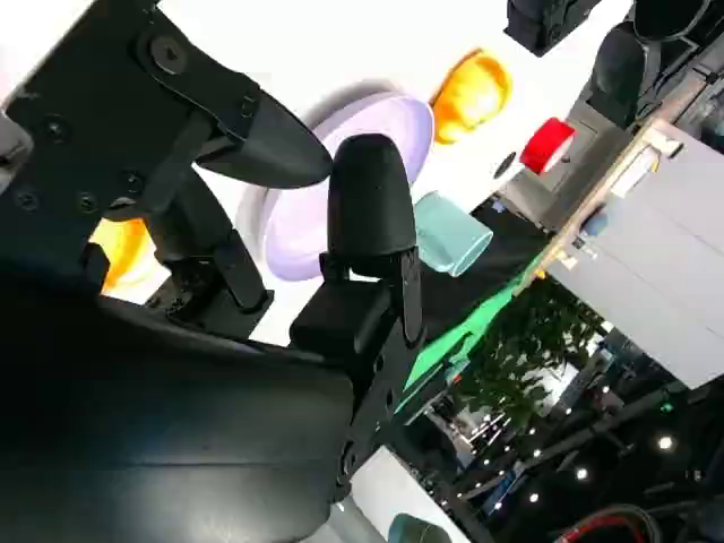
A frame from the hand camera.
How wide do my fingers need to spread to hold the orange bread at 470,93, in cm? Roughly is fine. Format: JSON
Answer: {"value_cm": 8}
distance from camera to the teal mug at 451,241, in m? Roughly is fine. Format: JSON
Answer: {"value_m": 0.56}
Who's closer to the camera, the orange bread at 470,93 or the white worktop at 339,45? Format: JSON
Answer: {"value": "white worktop"}
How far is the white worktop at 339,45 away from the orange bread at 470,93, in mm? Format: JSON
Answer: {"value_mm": 170}
